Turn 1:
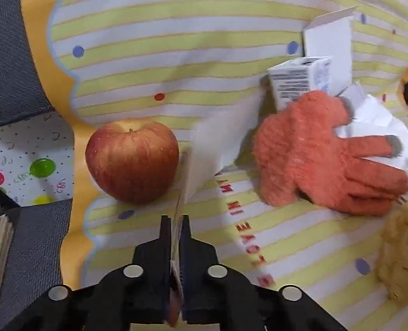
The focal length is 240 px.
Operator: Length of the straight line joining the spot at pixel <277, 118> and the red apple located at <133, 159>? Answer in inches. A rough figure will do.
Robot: Just about 4 inches.
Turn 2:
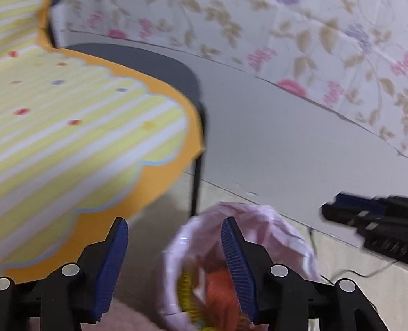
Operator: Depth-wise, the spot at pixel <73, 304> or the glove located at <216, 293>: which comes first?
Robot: That's the spot at pixel <73, 304>.
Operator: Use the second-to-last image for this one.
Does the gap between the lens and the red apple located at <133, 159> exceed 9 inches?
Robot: No
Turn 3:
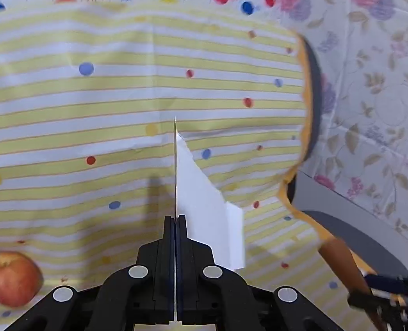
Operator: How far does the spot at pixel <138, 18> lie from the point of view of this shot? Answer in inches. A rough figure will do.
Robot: Maybe 9 inches.
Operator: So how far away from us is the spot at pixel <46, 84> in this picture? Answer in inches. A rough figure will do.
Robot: Its depth is about 8 inches.
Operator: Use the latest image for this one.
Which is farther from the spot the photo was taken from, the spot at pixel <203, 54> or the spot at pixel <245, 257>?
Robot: The spot at pixel <245, 257> is the farther one.
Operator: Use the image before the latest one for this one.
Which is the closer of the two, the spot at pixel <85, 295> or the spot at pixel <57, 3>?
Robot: It's the spot at pixel <85, 295>.
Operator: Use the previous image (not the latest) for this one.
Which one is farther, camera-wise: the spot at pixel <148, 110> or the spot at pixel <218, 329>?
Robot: The spot at pixel <218, 329> is deeper.
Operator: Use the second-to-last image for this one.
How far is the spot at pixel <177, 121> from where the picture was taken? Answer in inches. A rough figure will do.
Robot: About 10 inches from the camera.
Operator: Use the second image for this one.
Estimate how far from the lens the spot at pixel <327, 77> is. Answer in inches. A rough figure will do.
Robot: It's 19 inches away.
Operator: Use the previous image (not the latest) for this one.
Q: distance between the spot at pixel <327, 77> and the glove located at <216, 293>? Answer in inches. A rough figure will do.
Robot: I'd say 20 inches.
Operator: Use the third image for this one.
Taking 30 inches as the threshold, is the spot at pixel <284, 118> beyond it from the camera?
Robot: No
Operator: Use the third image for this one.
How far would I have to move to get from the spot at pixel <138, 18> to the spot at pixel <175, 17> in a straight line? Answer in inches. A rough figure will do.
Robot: 2 inches or so.
